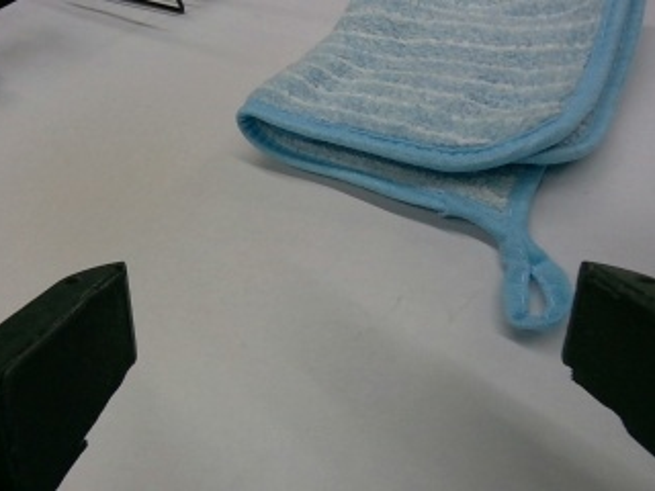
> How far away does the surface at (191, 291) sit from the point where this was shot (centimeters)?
Approx. 18.1 centimeters
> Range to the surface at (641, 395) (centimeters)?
Approx. 7.7 centimeters
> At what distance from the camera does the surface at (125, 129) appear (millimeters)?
Approx. 272 millimeters
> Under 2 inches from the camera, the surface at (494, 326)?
Nope
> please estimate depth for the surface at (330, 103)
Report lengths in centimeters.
Approx. 20.3 centimeters
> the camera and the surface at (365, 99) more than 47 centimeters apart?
Nope
